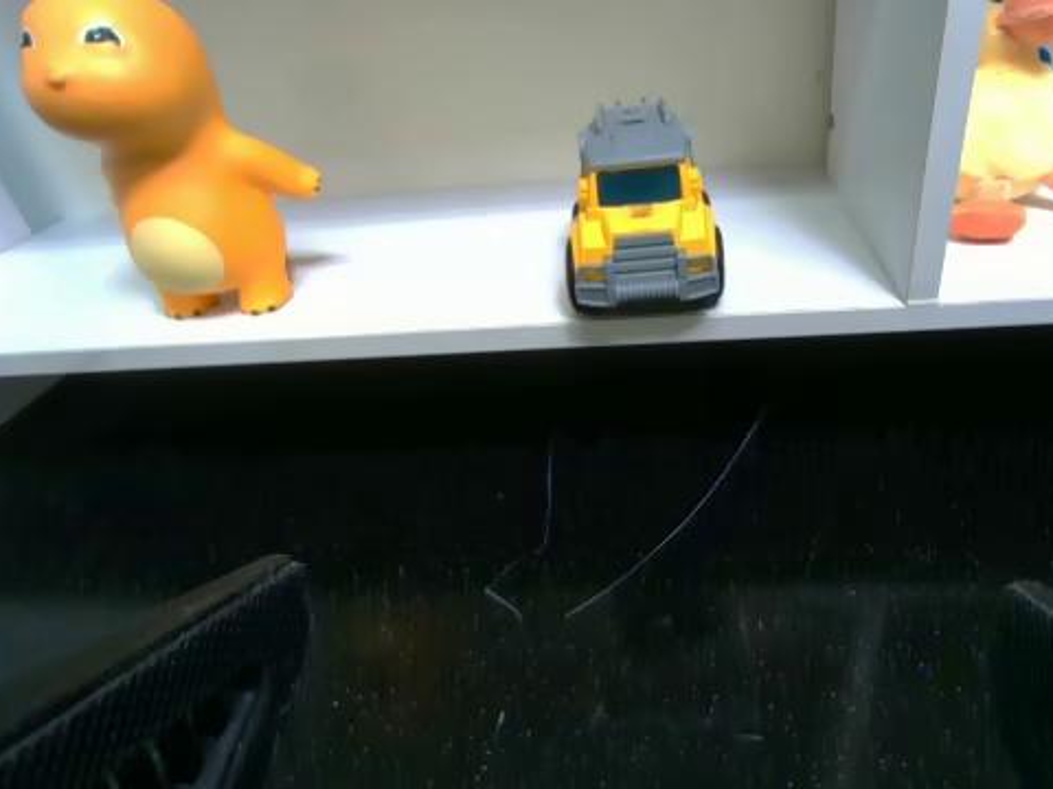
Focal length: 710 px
[INFO] lens-to-toy at <643, 255> distance: 0.266 m
[INFO] the toy at <643, 255> width estimate: 0.053 m
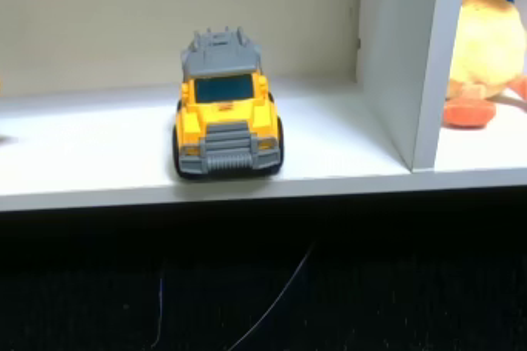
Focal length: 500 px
[INFO] lens-to-toy at <227, 136> distance: 0.265 m
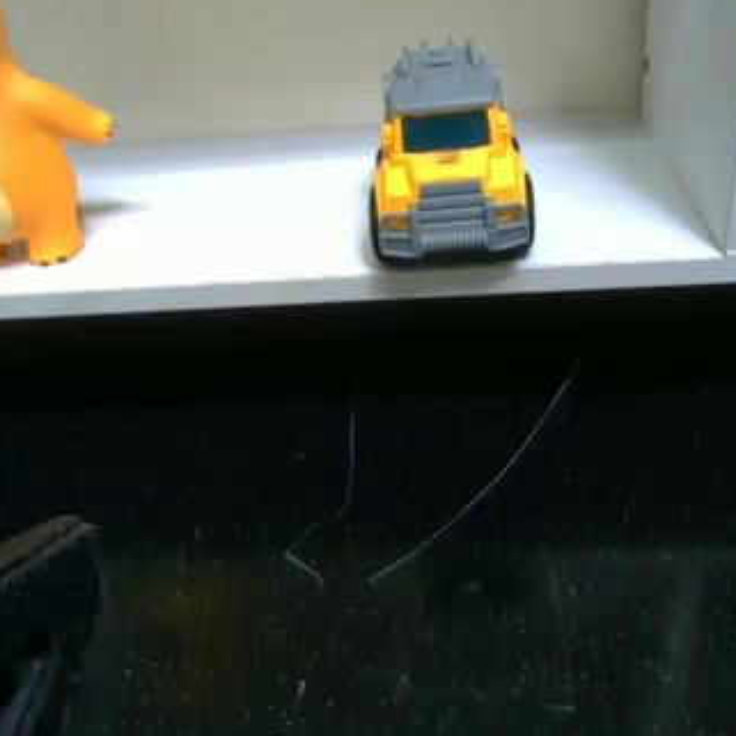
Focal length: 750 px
[INFO] lens-to-yellow truck distance: 0.266 m
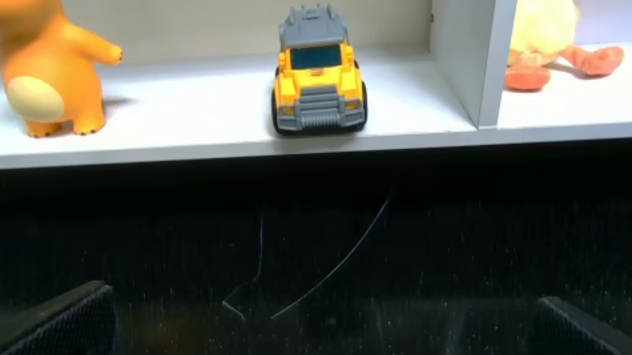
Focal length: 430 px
[INFO] lens-to-toy truck distance: 0.266 m
